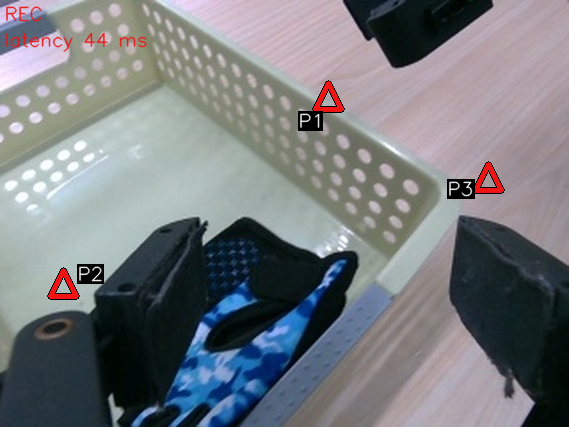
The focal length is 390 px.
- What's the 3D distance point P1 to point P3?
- 14.6 cm
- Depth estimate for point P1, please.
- 33.5 cm
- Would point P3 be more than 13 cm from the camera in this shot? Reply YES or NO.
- YES
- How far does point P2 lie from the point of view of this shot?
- 24.6 cm
